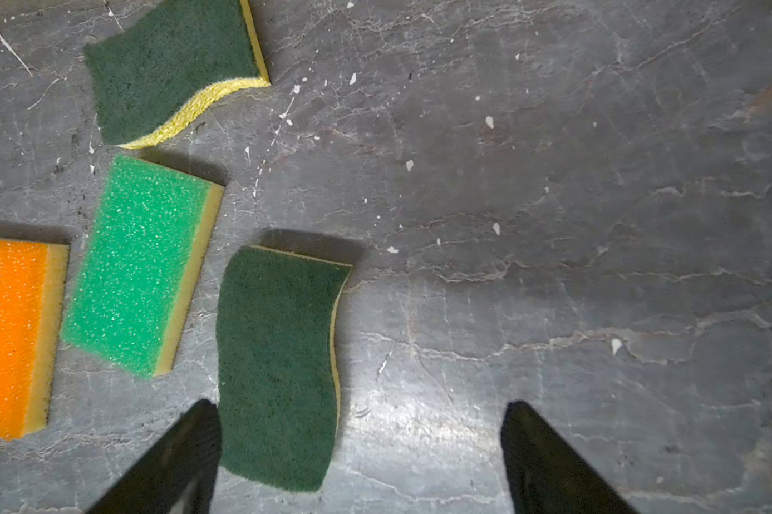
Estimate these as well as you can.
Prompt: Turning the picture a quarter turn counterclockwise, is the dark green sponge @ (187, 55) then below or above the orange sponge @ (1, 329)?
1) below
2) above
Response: 2

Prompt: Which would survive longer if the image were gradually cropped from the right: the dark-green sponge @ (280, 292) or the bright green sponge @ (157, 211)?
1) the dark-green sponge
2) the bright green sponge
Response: 2

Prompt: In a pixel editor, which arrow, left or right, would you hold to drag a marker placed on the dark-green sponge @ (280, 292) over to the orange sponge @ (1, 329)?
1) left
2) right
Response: 1

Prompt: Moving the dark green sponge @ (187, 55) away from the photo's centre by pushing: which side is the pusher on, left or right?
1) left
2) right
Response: 2

